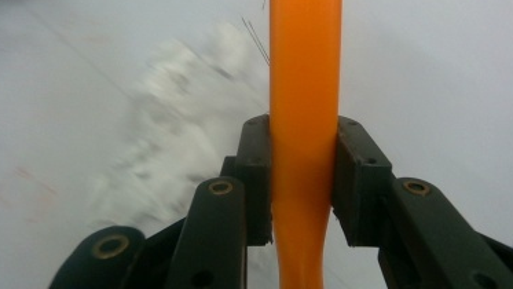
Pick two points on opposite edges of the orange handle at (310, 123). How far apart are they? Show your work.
Real size ~ 2.1 cm
Opposite edges: (270, 123), (337, 123)
Size in the image = 337 - 270 = 67 px
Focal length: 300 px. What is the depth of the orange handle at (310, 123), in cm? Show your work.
Distance = focal length * real size / size in the image = 300 * 2.1 / 67 = 9.4 cm
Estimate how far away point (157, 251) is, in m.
0.064
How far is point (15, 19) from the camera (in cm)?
28.9
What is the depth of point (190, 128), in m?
0.231
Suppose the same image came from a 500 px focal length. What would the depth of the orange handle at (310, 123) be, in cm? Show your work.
Distance = focal length * real size / size in the image = 500 * 2.1 / 67 = 15.7 cm
